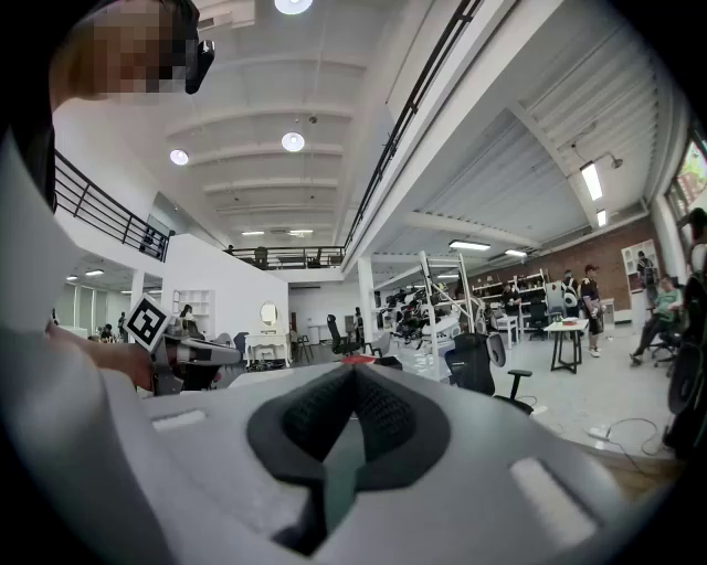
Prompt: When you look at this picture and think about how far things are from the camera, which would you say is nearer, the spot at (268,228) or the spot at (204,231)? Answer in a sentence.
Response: In the depth comparison of the spot at (268,228) and the spot at (204,231), the closer one is the spot at (204,231).

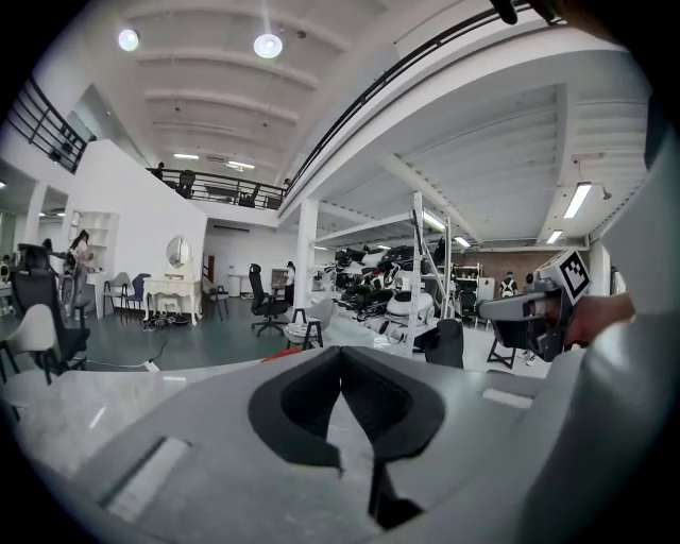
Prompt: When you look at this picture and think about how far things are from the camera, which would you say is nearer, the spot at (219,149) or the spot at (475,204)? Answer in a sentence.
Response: In the depth comparison of the spot at (219,149) and the spot at (475,204), the closer one is the spot at (475,204).

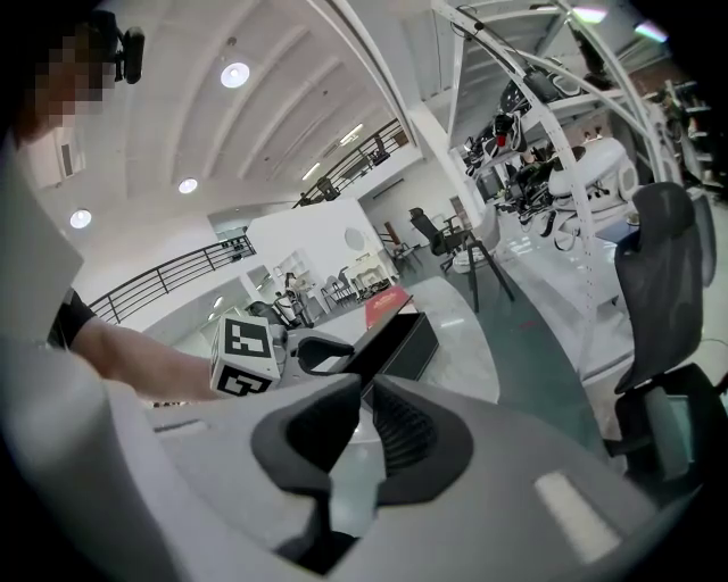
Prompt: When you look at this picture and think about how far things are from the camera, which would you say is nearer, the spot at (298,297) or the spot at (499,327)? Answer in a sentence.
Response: In the depth comparison of the spot at (298,297) and the spot at (499,327), the closer one is the spot at (499,327).

